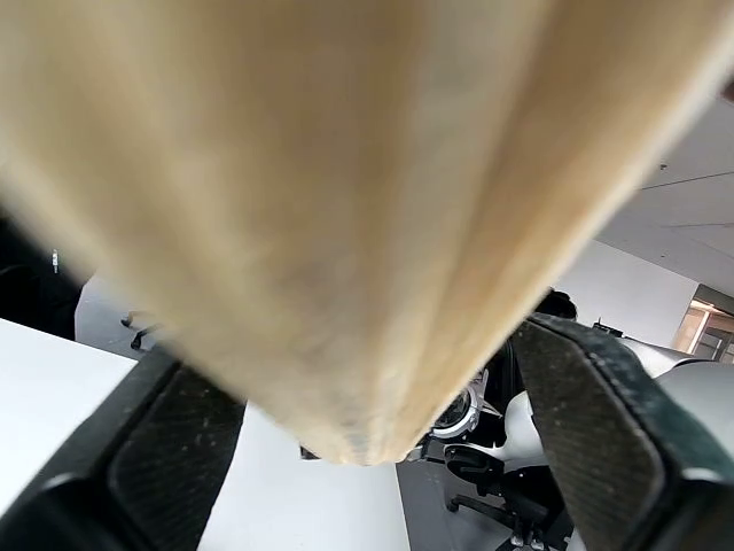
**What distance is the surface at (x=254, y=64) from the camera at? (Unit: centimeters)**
8.0 centimeters.

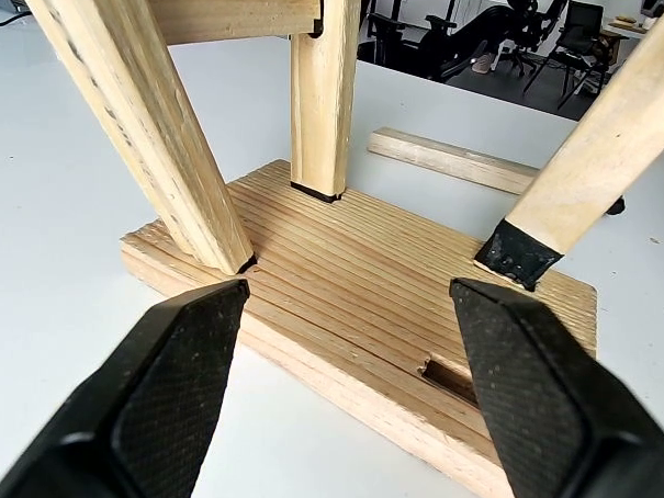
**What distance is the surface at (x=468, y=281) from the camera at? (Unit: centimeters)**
9.4 centimeters.

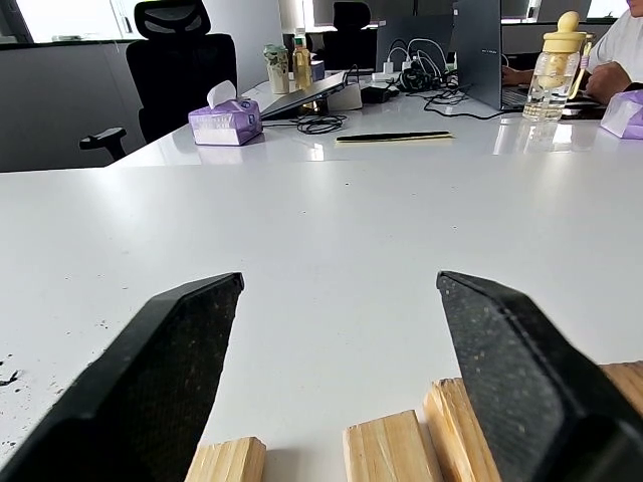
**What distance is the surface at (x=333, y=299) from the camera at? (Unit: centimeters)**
25.2 centimeters.

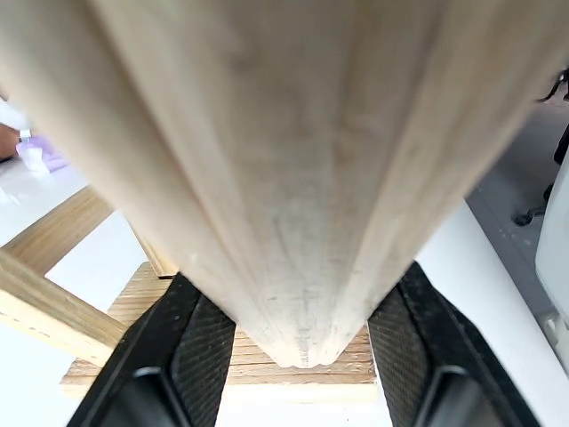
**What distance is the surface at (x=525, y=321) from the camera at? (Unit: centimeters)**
24.3 centimeters.

